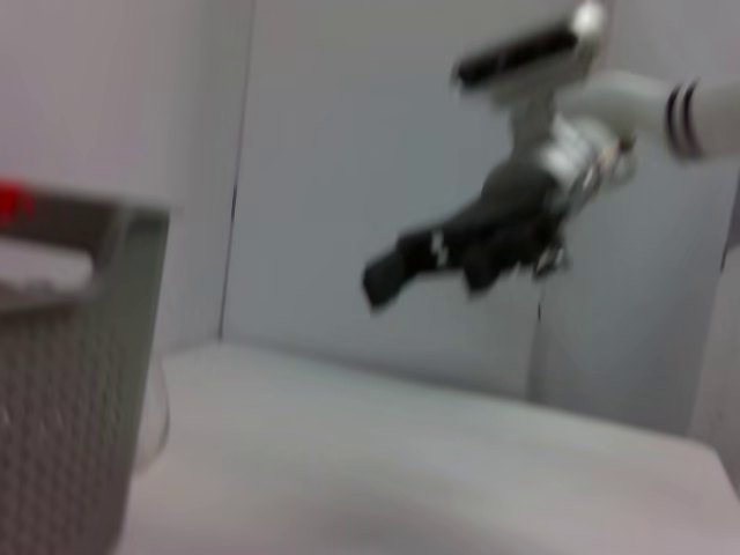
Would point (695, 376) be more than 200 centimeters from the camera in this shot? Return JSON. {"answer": false}
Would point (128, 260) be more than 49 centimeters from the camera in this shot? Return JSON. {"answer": false}
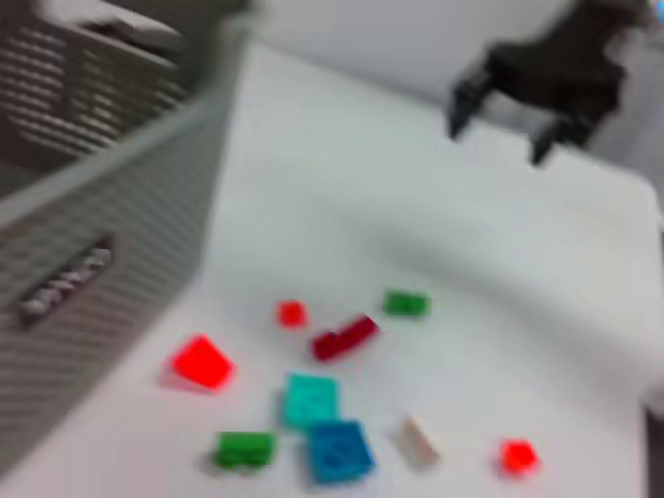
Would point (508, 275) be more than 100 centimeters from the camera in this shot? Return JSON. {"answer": false}
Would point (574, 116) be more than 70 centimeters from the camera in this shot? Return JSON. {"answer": false}
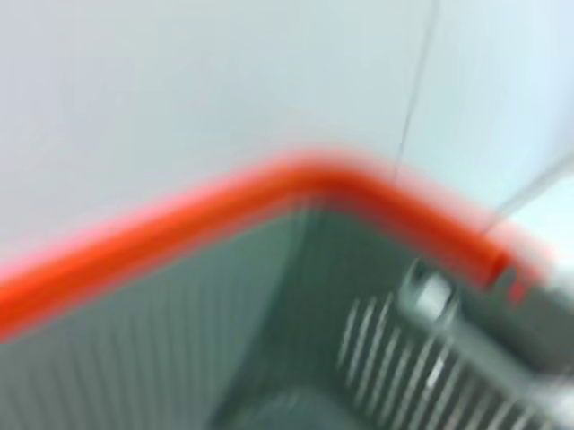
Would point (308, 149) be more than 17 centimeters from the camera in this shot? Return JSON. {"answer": true}
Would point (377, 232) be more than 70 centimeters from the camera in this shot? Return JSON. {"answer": false}
